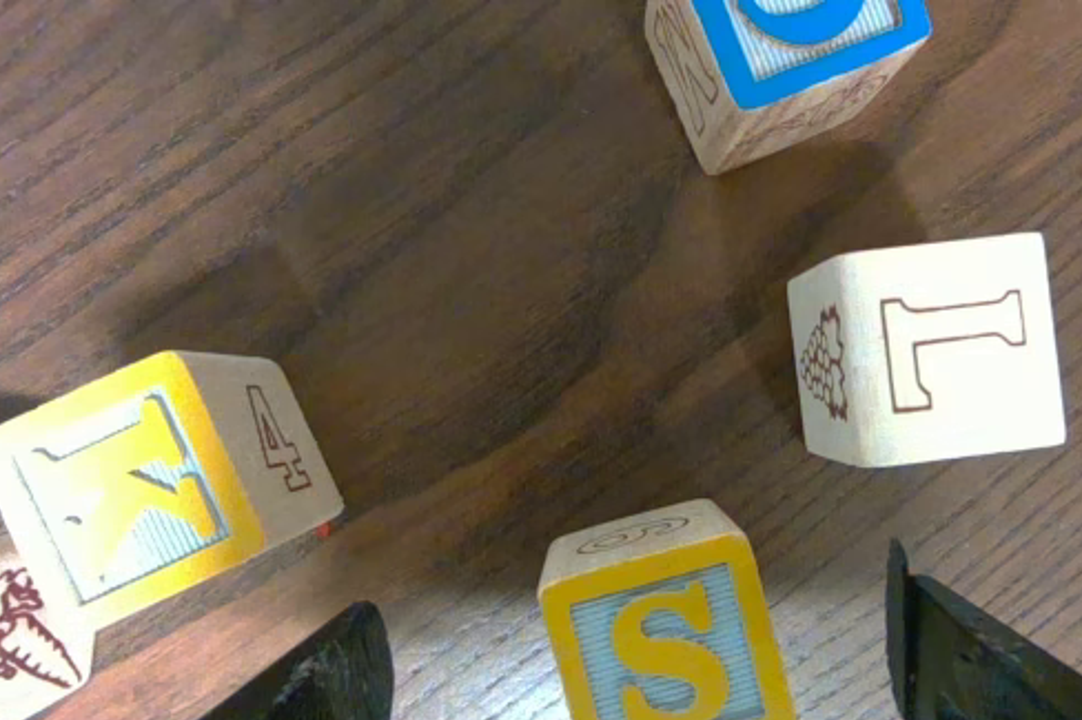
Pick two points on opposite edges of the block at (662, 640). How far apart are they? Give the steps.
True size ≈ 2.9 cm
Edges: (560, 668), (767, 612)
Size in pixels = √((767 - 560)² + (668 - 612)²) = 214 px
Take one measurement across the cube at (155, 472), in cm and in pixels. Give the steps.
True size ≈ 3.0 cm
Edges: (111, 376), (205, 579)
Size in pixels = √((205 - 111)² + (579 - 376)²) = 224 px
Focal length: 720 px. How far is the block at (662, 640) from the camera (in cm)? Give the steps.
Depth = focal length × true size / size in pixels = 720 × 2.9 / 214 = 9.8 cm
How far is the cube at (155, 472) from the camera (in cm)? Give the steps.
Depth = focal length × true size / size in pixels = 720 × 3.0 / 224 = 9.6 cm
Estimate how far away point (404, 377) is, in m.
0.126
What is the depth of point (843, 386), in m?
0.104
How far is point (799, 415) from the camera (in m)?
0.130
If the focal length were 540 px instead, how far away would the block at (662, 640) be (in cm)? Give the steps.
Depth = focal length × true size / size in pixels = 540 × 2.9 / 214 = 7.3 cm
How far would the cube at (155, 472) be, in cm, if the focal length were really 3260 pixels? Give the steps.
Depth = focal length × true size / size in pixels = 3260 × 3.0 / 224 = 43.7 cm
